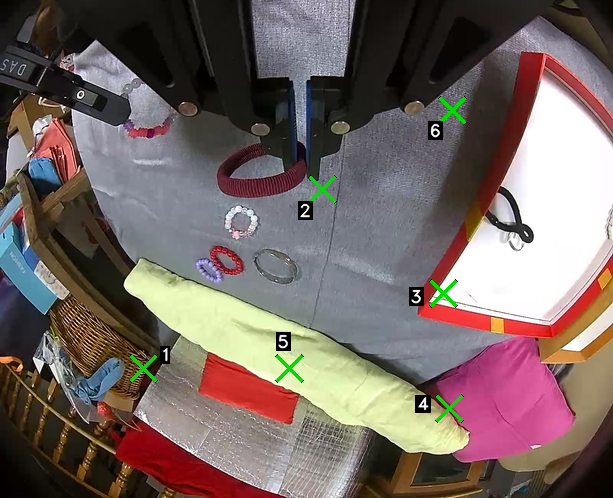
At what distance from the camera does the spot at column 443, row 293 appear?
around 0.225 metres

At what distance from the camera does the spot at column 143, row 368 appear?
around 0.653 metres

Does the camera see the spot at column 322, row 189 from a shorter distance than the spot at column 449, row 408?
yes

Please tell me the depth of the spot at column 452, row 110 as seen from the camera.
around 0.119 metres

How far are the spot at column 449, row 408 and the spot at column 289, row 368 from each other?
around 0.337 metres

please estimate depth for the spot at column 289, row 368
around 0.387 metres

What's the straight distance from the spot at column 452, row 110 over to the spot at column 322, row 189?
around 0.127 metres

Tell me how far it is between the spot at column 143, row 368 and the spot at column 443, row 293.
around 1.023 metres

